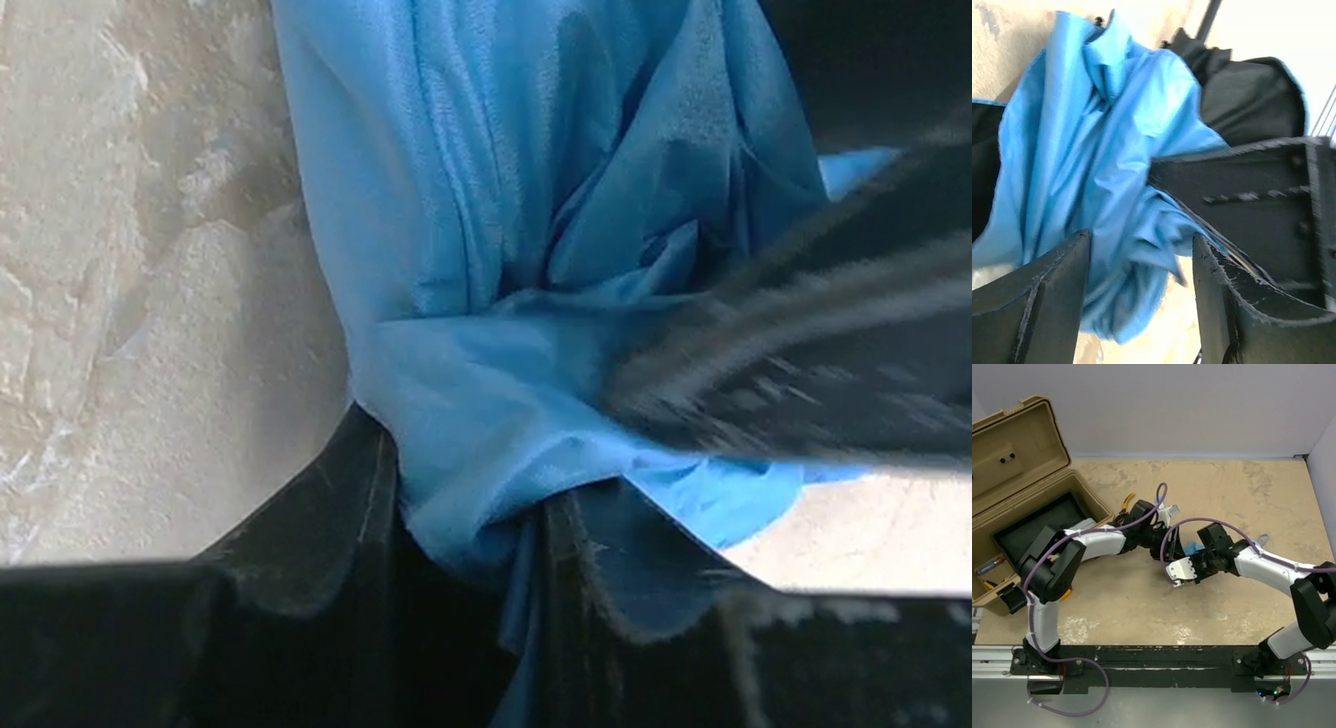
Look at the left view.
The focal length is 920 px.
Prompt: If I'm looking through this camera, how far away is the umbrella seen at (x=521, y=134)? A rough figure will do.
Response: 107 millimetres

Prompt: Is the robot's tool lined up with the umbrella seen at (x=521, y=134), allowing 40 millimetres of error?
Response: no

